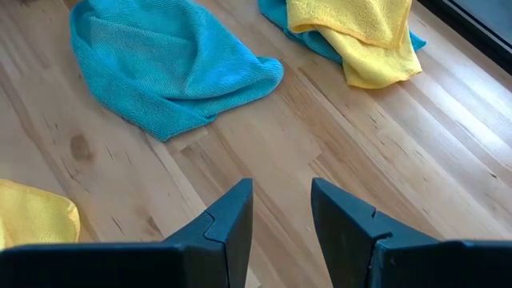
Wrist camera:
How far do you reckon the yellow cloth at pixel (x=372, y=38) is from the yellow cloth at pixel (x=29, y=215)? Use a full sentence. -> The actual distance between the yellow cloth at pixel (x=372, y=38) and the yellow cloth at pixel (x=29, y=215) is close to 384 mm.
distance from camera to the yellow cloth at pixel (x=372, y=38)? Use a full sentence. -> In camera coordinates, the yellow cloth at pixel (x=372, y=38) has a depth of 300 mm.
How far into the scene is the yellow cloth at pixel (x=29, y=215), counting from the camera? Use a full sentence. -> The distance from the camera to the yellow cloth at pixel (x=29, y=215) comes out to 218 mm.
